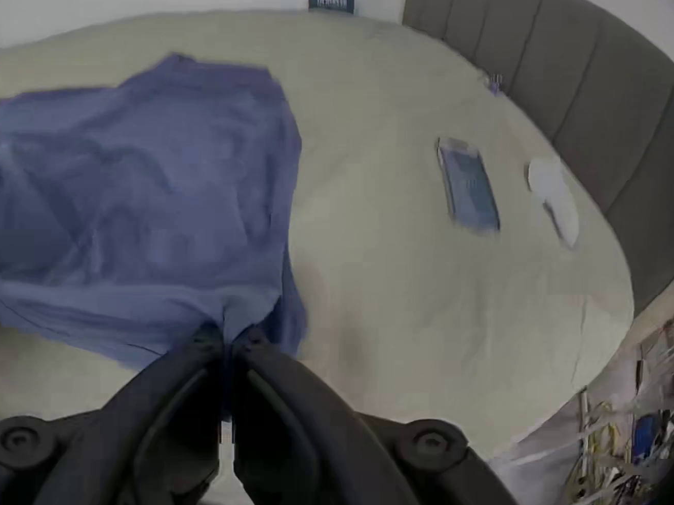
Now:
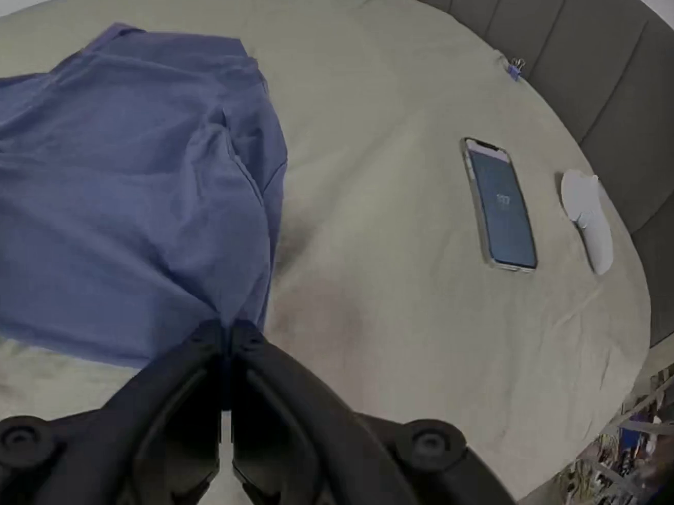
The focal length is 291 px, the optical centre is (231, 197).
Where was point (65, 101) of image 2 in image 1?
[140, 106]
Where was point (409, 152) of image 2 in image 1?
[393, 145]
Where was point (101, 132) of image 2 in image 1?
[174, 127]
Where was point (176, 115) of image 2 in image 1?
[228, 118]
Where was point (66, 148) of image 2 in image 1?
[148, 137]
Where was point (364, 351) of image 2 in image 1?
[361, 264]
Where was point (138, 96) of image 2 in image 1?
[199, 105]
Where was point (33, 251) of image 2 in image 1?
[127, 200]
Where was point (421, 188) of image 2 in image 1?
[402, 168]
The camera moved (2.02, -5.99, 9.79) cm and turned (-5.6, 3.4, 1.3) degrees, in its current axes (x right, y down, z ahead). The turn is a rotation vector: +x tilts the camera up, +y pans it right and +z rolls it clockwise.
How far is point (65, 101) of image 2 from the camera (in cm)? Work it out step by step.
Match in image 1: (140, 106)
Lens distortion: too large to triangulate
Estimated depth: about 25.9 cm
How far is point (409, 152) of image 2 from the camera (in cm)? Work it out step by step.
Match in image 1: (393, 145)
Lens distortion: too large to triangulate
Estimated depth: about 23.3 cm
